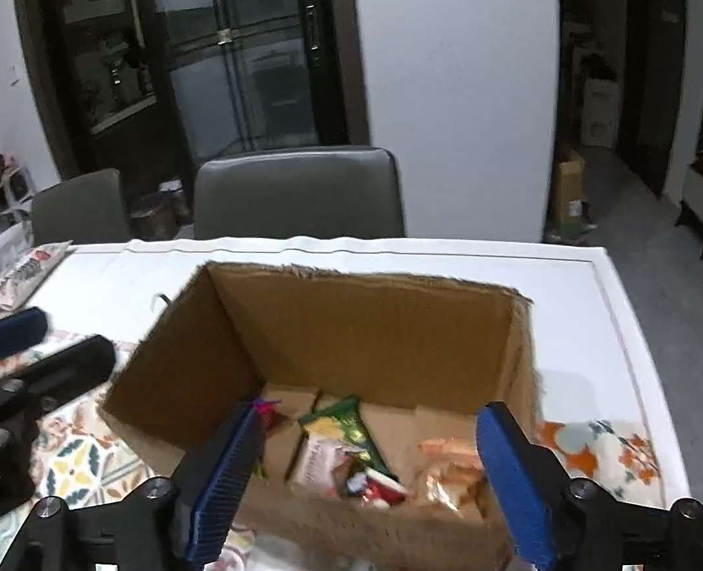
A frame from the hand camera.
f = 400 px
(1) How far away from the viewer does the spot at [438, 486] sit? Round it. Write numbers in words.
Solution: twenty-four centimetres
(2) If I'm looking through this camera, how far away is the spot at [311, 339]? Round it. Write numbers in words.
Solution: thirty-one centimetres
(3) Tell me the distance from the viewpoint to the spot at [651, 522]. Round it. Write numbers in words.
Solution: six centimetres
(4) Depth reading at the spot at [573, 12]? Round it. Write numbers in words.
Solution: two hundred fifty-two centimetres
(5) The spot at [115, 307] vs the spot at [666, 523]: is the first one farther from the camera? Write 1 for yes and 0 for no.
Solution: 1
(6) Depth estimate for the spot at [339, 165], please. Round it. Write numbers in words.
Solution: sixty-one centimetres
